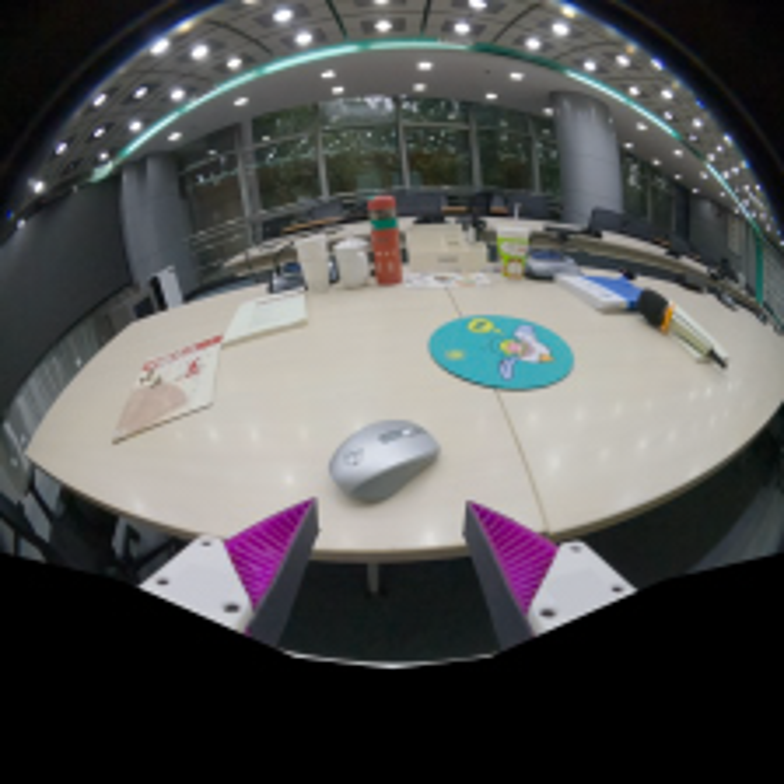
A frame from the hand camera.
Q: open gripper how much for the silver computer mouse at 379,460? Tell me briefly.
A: The silver computer mouse at 379,460: about 56 millimetres.
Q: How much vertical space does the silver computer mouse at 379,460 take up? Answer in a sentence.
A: It's 34 millimetres tall.
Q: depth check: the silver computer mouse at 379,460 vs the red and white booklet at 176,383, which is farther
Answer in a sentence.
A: The red and white booklet is the more distant one.
